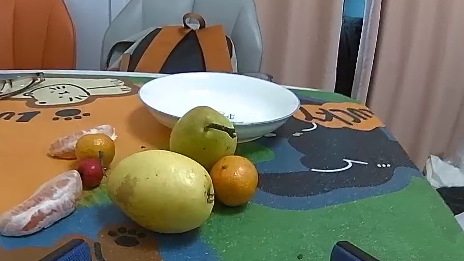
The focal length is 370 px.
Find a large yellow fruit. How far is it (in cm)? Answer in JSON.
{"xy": [160, 191], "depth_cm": 24.8}
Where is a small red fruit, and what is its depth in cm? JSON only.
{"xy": [90, 172], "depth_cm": 32.2}
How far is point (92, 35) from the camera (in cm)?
124.1
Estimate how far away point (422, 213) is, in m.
0.314
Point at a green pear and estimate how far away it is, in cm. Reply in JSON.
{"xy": [203, 137], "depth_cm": 30.8}
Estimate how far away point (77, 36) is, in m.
1.240
